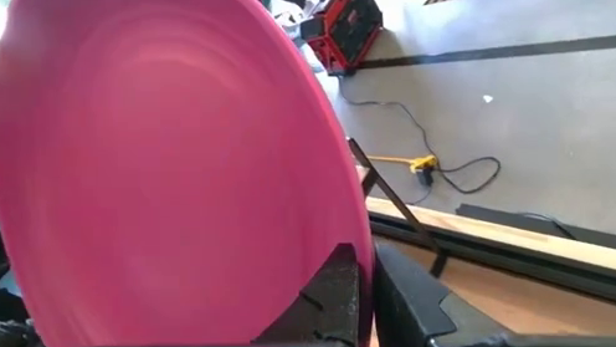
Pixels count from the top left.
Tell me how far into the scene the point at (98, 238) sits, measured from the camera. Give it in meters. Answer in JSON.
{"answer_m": 0.18}
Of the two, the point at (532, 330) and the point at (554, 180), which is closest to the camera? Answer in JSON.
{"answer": "point at (532, 330)"}
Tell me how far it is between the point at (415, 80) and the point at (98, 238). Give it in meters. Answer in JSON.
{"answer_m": 2.10}
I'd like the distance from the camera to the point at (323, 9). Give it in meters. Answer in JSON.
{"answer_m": 2.34}
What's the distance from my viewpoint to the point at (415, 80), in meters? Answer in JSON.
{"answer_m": 2.11}
